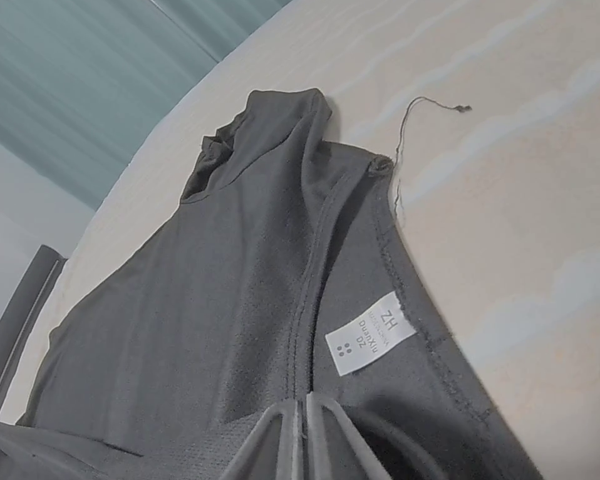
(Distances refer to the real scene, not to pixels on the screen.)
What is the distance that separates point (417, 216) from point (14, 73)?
248.3 cm

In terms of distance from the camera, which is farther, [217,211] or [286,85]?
[286,85]

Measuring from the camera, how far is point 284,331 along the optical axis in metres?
0.144

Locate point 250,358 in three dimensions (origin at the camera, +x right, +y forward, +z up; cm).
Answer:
(-2.2, 14.1, -5.4)

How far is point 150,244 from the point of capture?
0.344 metres

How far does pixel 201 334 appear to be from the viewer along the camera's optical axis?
0.597ft

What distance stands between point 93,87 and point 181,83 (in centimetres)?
59.0

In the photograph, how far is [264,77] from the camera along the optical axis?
1.526ft

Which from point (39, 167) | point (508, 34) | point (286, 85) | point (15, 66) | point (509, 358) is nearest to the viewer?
point (509, 358)

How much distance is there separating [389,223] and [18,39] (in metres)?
2.342

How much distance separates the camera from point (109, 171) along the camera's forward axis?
2.146m

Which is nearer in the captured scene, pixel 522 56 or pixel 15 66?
pixel 522 56

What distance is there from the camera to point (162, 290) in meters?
0.258

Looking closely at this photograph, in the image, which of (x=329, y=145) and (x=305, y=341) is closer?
(x=305, y=341)

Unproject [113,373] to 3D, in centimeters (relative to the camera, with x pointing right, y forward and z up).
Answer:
(-15.5, 23.7, -11.2)

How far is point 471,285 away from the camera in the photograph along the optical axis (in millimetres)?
104

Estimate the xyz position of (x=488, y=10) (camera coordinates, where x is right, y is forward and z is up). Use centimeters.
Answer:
(13.4, 17.9, 16.0)

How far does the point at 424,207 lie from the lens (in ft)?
0.446

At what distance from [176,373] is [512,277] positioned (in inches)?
6.87

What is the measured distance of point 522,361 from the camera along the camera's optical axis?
8.1cm

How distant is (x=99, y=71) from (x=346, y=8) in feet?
5.830

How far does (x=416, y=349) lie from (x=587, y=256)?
63mm

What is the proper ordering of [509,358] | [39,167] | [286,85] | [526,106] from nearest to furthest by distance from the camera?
[509,358], [526,106], [286,85], [39,167]
